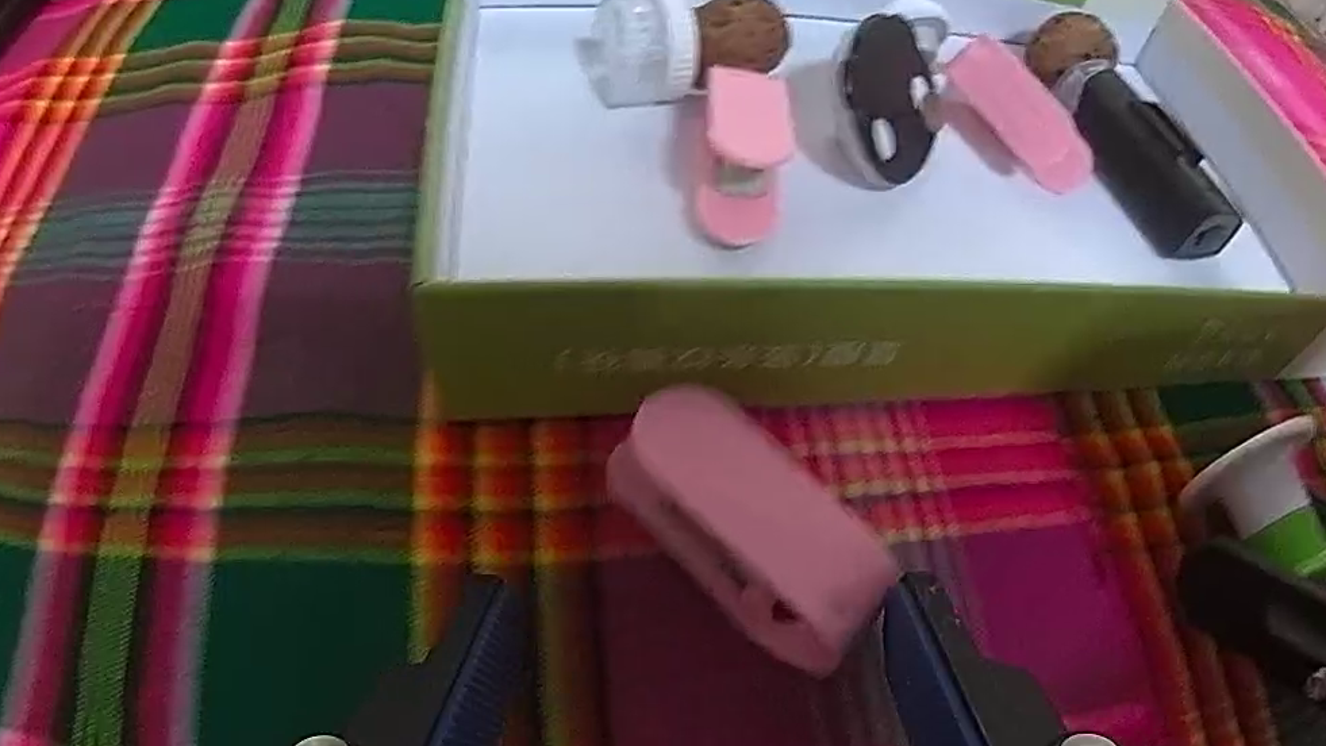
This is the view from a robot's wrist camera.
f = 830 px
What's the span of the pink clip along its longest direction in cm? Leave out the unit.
4.5
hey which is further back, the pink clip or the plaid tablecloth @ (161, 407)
plaid tablecloth
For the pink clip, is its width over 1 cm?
yes
